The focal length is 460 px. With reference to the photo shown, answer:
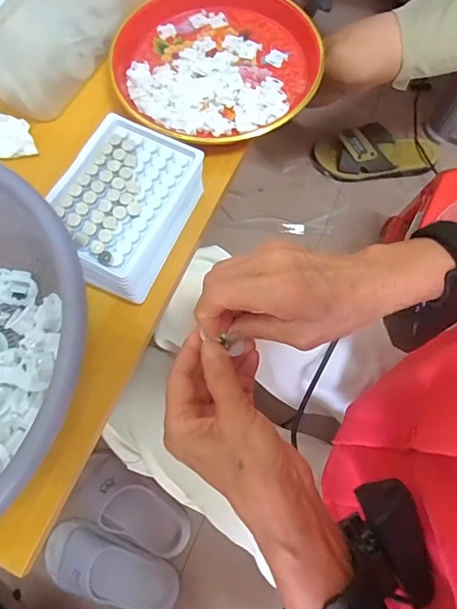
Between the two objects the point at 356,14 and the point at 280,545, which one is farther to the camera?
the point at 356,14

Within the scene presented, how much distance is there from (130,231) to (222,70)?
233 millimetres

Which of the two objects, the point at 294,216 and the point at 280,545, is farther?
the point at 294,216

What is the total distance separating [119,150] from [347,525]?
329mm

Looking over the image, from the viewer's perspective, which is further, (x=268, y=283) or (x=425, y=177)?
(x=425, y=177)

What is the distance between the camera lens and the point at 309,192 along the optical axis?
0.99 metres

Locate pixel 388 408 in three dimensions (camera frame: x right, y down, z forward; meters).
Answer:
(0.122, 0.078, 0.359)

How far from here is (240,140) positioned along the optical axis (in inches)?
17.34

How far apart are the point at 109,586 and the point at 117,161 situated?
673mm

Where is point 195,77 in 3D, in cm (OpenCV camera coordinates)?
(-3.5, -24.4, 48.0)

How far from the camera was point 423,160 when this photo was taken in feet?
3.22

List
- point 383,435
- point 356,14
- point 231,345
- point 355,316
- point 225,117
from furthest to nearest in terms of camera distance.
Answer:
point 356,14
point 225,117
point 383,435
point 231,345
point 355,316

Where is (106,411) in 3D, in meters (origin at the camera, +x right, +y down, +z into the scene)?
(-0.107, 0.093, 0.424)

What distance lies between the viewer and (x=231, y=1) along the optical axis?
20.14 inches

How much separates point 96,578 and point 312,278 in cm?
69.4

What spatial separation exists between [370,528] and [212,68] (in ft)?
1.46

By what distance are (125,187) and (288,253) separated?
0.558 feet

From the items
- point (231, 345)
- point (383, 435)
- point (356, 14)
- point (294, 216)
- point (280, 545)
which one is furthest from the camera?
point (356, 14)

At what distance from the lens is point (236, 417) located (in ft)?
0.90

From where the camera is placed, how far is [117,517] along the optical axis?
0.81 m

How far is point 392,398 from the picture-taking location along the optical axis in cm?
35.6

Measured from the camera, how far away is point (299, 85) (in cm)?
48.2

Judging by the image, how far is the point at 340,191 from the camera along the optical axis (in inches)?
38.88
